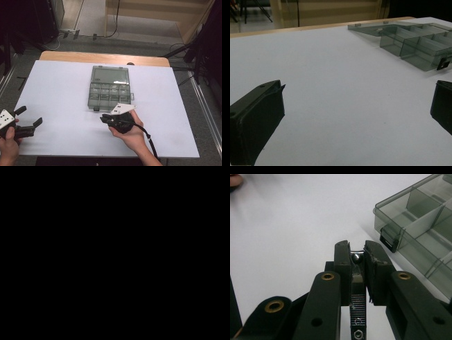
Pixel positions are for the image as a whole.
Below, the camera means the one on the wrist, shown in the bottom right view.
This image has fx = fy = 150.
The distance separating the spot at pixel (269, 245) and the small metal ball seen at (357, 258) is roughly 172 mm.
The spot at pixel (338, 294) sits 64 mm from the camera.
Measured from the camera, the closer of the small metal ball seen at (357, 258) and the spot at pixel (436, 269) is the small metal ball seen at (357, 258).
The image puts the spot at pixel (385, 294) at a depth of 83 mm.
